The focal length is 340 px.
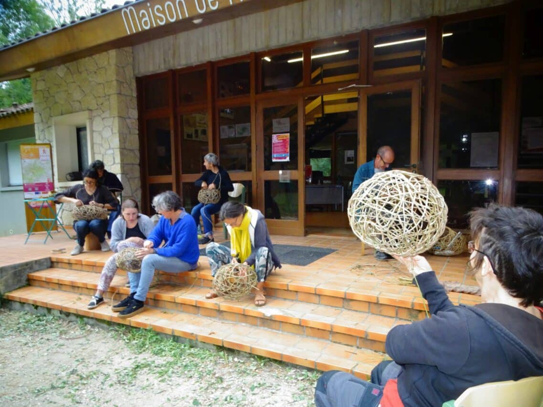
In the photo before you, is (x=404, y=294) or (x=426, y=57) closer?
(x=404, y=294)

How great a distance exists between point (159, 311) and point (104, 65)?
16.8ft

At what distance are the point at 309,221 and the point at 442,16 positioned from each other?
14.1ft

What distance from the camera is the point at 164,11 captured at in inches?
185

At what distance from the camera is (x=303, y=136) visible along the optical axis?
5223 mm

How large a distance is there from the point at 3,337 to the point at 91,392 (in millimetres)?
1792

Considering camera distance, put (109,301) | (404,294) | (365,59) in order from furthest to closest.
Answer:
1. (365,59)
2. (109,301)
3. (404,294)

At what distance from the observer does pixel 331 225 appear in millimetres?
6668

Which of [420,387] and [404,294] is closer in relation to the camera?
[420,387]

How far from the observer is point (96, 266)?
4.40 metres

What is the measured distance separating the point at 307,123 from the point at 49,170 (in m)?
6.14

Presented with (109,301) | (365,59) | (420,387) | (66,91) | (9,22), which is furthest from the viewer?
(9,22)

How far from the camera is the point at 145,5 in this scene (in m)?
4.81

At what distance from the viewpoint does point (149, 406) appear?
227 centimetres

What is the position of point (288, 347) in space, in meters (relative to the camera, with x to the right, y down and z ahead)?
(0.14, 1.14, 2.65)

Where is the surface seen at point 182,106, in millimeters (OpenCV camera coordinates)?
(-1682, -1845, 6352)

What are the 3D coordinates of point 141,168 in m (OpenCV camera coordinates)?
(-2.62, -0.70, 6.76)

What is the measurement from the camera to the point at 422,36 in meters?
4.43

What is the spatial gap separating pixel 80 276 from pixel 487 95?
5679mm

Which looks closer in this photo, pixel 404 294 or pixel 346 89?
pixel 404 294

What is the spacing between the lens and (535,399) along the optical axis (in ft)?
3.33

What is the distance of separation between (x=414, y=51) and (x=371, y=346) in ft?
12.8

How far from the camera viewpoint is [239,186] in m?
5.48
